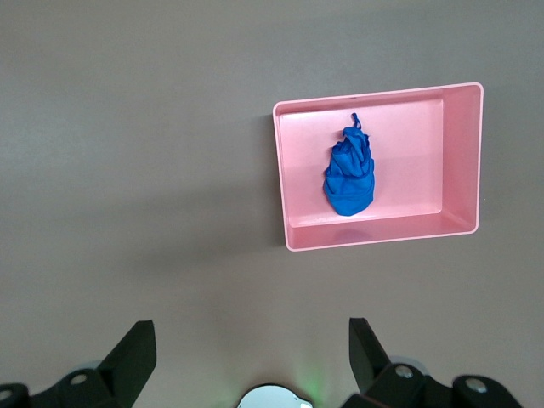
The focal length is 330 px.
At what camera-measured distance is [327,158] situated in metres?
0.61

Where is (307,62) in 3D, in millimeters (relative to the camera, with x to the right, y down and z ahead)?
(58, -249, 571)

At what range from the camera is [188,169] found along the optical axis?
2.013ft

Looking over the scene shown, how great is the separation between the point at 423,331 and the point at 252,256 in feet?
1.31

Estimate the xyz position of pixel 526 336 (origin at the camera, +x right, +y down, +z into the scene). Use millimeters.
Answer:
(538, 279, 694)

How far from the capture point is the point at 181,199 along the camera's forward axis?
0.63 m

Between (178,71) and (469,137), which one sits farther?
(178,71)

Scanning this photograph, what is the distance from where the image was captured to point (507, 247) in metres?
0.65

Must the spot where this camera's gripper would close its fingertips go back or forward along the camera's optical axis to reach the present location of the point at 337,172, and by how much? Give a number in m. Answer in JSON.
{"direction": "forward", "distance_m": 0.430}

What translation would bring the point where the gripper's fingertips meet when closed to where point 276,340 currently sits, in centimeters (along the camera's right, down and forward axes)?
(1.6, 22.7, 53.2)

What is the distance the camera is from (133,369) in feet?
0.41

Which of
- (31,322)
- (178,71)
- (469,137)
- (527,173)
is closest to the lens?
(469,137)

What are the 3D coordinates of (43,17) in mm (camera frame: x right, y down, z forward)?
(-391, -319, 555)

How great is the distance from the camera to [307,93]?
1.913 feet

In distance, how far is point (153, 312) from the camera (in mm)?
681

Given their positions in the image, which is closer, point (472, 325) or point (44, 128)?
point (44, 128)

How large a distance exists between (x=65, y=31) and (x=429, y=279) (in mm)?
816

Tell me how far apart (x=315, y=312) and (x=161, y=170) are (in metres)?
0.42

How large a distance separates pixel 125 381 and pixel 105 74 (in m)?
0.59

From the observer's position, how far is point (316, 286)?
0.67 metres

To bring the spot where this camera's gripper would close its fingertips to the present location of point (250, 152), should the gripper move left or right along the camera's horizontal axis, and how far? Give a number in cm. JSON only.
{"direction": "left", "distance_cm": 3.3}

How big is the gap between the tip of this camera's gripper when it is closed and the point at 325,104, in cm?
47.2

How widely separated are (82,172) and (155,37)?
0.28 m

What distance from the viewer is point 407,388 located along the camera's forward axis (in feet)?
0.32

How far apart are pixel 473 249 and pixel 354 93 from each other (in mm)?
391

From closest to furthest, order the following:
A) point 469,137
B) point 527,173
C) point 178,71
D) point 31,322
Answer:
point 469,137, point 178,71, point 527,173, point 31,322

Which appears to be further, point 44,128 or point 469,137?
point 44,128
